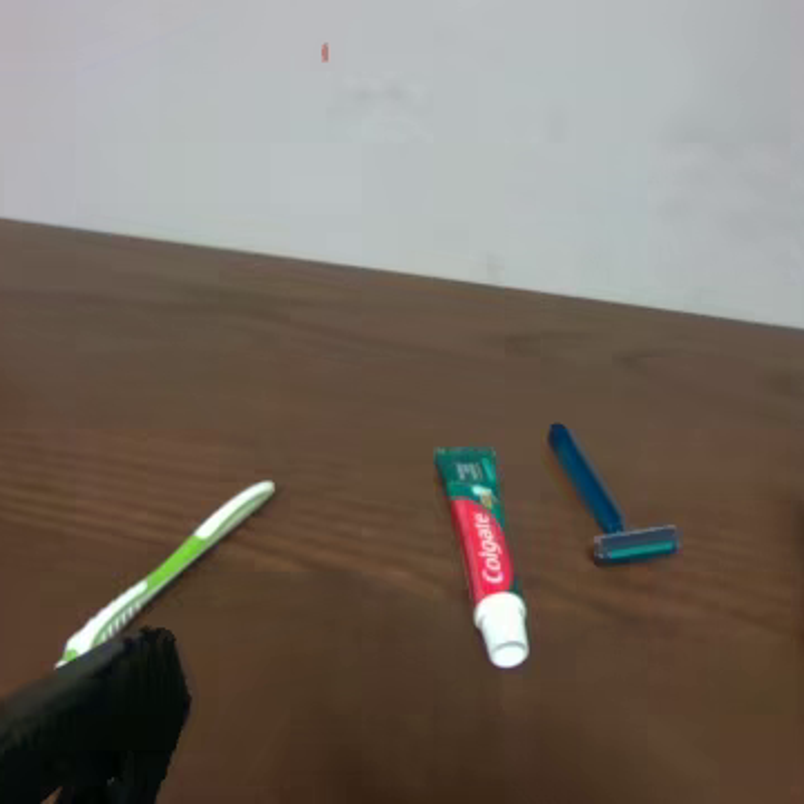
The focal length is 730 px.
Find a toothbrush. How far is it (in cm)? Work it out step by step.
Location: (208, 528)
Edges: (57, 666), (270, 482)
Size in pixels = √((270 - 57)² + (666 - 482)²) = 281 px
True size ≈ 11.8 cm
Distance = focal length × true size / size in pixels = 730 × 11.8 / 281 = 30.7 cm
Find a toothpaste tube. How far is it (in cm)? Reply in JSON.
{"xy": [467, 465], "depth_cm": 38.7}
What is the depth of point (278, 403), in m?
0.441
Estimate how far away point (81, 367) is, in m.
0.452
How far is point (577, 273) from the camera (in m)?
0.610
